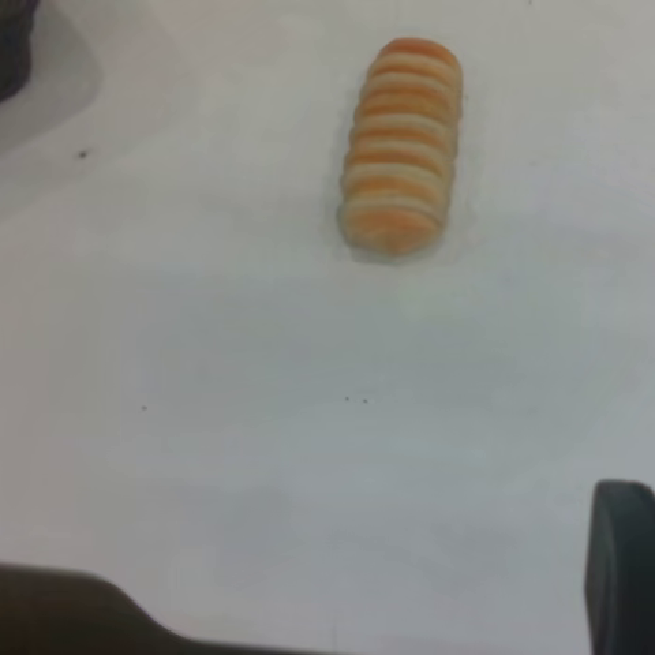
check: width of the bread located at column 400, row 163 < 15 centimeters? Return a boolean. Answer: true
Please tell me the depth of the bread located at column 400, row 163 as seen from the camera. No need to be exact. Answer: Roughly 46 centimeters.
